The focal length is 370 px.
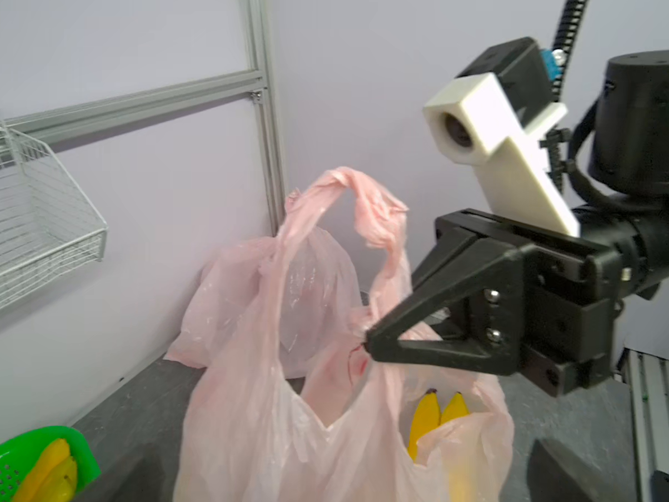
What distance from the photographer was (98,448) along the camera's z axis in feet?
1.733

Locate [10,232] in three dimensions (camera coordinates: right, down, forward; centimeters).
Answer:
(-41.1, -2.2, 47.9)

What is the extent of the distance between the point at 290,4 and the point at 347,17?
120mm

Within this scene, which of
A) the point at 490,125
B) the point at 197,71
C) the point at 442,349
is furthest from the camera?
the point at 197,71

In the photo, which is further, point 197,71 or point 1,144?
point 197,71

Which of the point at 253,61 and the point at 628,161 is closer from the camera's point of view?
the point at 628,161

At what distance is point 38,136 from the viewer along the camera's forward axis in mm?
460

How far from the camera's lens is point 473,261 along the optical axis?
17.3 centimetres

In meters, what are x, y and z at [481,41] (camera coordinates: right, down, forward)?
(0.223, -0.296, 0.563)

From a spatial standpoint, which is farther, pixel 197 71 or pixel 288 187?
pixel 288 187

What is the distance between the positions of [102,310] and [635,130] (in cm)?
68.4

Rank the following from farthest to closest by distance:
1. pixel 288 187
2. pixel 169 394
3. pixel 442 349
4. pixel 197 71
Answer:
pixel 288 187 → pixel 197 71 → pixel 169 394 → pixel 442 349

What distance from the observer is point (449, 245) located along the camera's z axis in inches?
7.67

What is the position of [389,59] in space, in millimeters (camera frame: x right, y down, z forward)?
(96, -307, 642)

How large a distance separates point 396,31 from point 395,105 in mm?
109

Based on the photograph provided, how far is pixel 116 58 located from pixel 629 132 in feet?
2.010

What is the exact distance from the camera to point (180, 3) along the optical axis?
1.963 ft

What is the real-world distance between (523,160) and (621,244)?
0.071 meters

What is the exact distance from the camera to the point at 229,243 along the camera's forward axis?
0.806m

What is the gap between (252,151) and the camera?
2.658ft

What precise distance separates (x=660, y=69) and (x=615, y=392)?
570mm

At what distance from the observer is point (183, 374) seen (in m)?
0.633

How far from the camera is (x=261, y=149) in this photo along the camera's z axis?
2.721 ft
